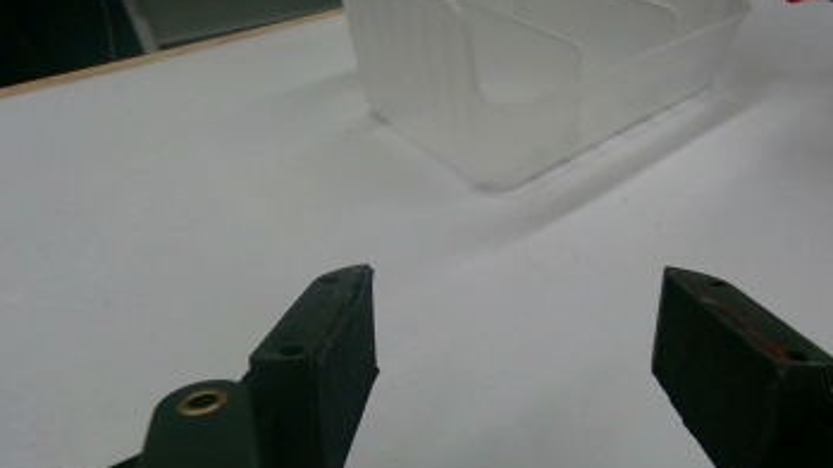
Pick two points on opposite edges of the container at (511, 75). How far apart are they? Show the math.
Physical span ≈ 21.4 cm
Edge pixels: (366, 88), (700, 88)
Span in pixels = 700 - 366 = 334 px
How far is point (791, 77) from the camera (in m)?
0.367
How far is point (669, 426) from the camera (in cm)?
17.7
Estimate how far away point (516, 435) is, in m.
0.174
